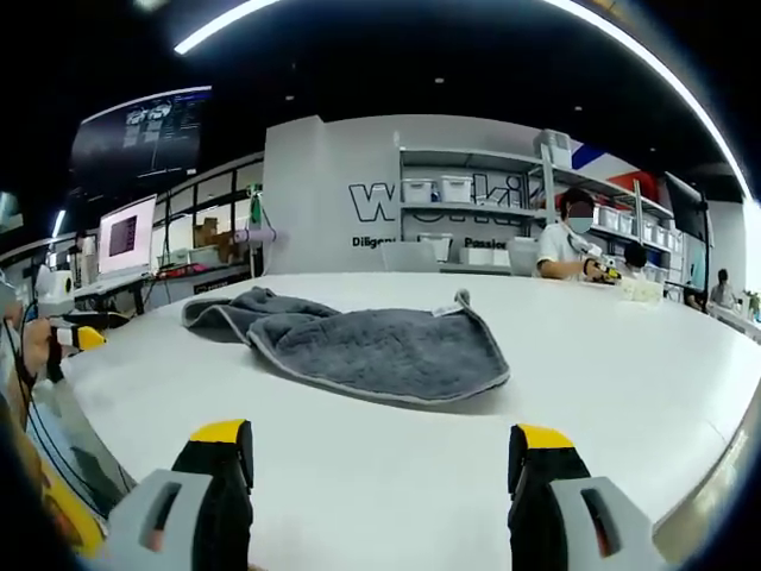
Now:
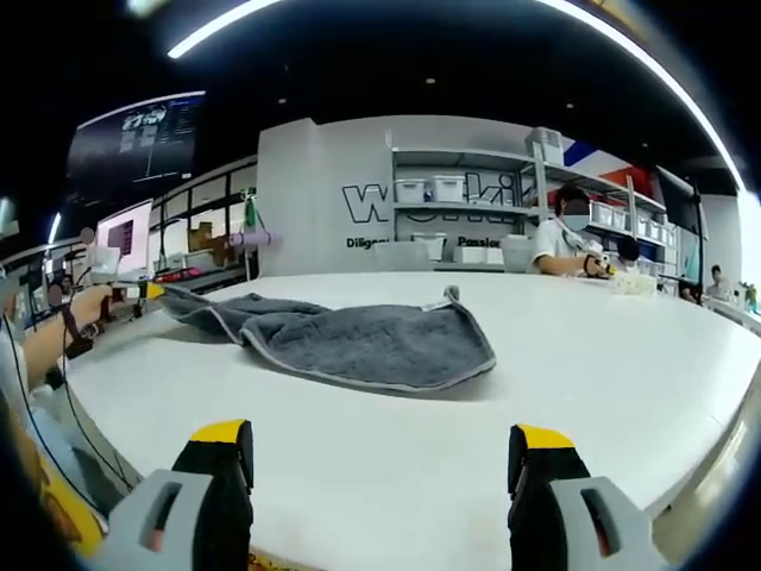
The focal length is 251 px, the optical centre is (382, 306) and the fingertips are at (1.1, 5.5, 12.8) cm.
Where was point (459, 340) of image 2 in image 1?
[471, 348]
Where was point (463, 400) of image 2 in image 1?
[474, 413]
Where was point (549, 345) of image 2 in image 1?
[560, 355]
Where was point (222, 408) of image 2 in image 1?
[223, 409]
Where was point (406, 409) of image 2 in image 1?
[414, 420]
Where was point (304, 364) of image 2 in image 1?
[311, 370]
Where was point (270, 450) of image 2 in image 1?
[271, 456]
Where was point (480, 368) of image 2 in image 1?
[494, 381]
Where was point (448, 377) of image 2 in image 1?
[461, 390]
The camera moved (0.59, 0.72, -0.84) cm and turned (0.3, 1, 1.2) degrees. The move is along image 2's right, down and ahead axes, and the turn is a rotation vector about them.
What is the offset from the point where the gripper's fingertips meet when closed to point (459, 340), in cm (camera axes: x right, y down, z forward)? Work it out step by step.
In image 1: (471, 348)
Lens distortion: small
Without the rotation = (471, 348) rotated by (-0.3, -1, -1.2) degrees = (467, 347)
Shift in x = 467 − 459 = 8 px, too small to triangulate
Depth ≈ 25.6 cm
Right of the camera ≈ 8.2 cm
Down from the camera ≈ 3.6 cm
From the fingertips = (right, down, depth) − fingertips = (8.2, 3.6, 25.6) − (1.1, 5.5, 12.8) = (7.1, -1.9, 12.8) cm
Would the fingertips close on that exact spot? no
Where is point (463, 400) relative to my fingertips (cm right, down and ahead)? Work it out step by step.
In image 1: (474, 413)
Lens distortion: too large to triangulate
Depth ≈ 18.8 cm
Right of the camera ≈ 6.6 cm
Down from the camera ≈ 7.7 cm
From the fingertips = (right, down, depth) − fingertips = (6.6, 7.7, 18.8) − (1.1, 5.5, 12.8) = (5.5, 2.2, 6.0) cm
Would the fingertips close on that exact spot? no
